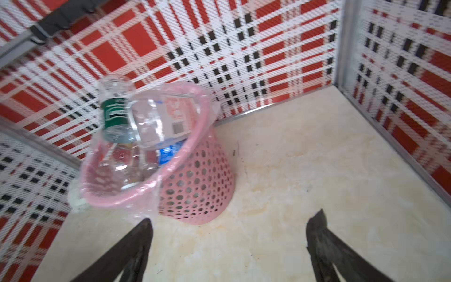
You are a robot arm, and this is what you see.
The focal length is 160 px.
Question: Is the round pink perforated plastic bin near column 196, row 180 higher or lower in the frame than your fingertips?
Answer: higher

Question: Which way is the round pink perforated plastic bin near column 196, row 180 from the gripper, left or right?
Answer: left

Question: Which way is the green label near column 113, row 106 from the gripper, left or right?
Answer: left

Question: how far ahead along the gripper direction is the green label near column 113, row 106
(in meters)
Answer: about 0.20 m

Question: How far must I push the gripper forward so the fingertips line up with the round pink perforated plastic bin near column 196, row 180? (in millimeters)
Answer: about 159 mm

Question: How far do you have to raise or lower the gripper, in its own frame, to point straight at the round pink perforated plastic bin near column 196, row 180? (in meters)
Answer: 0.10 m down

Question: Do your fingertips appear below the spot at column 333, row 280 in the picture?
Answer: no

